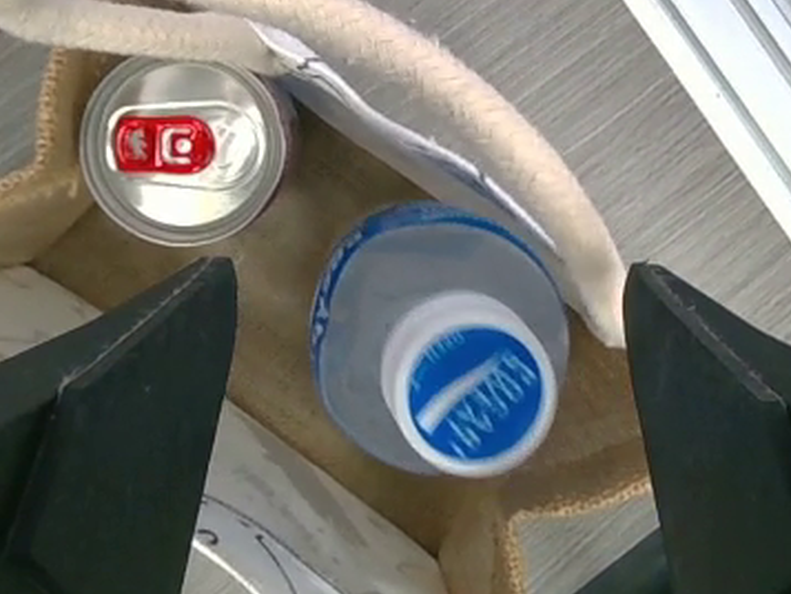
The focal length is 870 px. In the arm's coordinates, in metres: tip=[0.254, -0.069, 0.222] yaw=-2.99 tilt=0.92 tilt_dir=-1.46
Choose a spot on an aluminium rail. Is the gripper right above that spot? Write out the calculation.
Aluminium rail: at (705, 27)
Spot straight below the gripper: (418, 273)
Error right in the image ≈ 0.137 m
Error up in the image ≈ 0.101 m
Image right, in the arm's axes = (cos(yaw), sin(yaw)) = (cos(-2.99), sin(-2.99)) = (-0.989, -0.151)
Image up, in the arm's axes = (-sin(yaw), cos(yaw)) = (0.151, -0.989)
Move = error right × image right + error up × image up = 0.137 × (-0.989, -0.151) + 0.101 × (0.151, -0.989) = (-0.120, -0.121) m
New position = tip + move = (0.254, -0.069) + (-0.120, -0.121) = (0.134, -0.190) m
Distance to move = √((-0.120)² + (-0.121)²) = 0.170 m
Lined up (within 0.02 m)? 0.170 ≥ 0.02, so no
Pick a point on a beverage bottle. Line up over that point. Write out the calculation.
Beverage bottle: at (439, 349)
Spot straight below the gripper: (418, 273)
Error right in the image ≈ 0.002 m
Error up in the image ≈ -0.011 m
Image right, in the arm's axes = (cos(yaw), sin(yaw)) = (cos(-2.99), sin(-2.99)) = (-0.989, -0.151)
Image up, in the arm's axes = (-sin(yaw), cos(yaw)) = (0.151, -0.989)
Move = error right × image right + error up × image up = 0.002 × (-0.989, -0.151) + (-0.011) × (0.151, -0.989) = (-0.004, 0.011) m
New position = tip + move = (0.254, -0.069) + (-0.004, 0.011) = (0.250, -0.058) m
Distance to move = √((-0.004)² + 0.011²) = 0.012 m
Already lined up (within 0.02 m)? 0.012 < 0.02, so yes
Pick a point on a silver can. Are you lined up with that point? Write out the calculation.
Silver can: at (185, 149)
Spot straight below the gripper: (418, 273)
Error right in the image ≈ -0.058 m
Error up in the image ≈ 0.028 m
Image right, in the arm's axes = (cos(yaw), sin(yaw)) = (cos(-2.99), sin(-2.99)) = (-0.989, -0.151)
Image up, in the arm's axes = (-sin(yaw), cos(yaw)) = (0.151, -0.989)
Move = error right × image right + error up × image up = -0.058 × (-0.989, -0.151) + 0.028 × (0.151, -0.989) = (0.062, -0.019) m
New position = tip + move = (0.254, -0.069) + (0.062, -0.019) = (0.316, -0.088) m
Distance to move = √(0.062² + (-0.019)²) = 0.065 m
Lined up (within 0.02 m)? 0.065 ≥ 0.02, so no
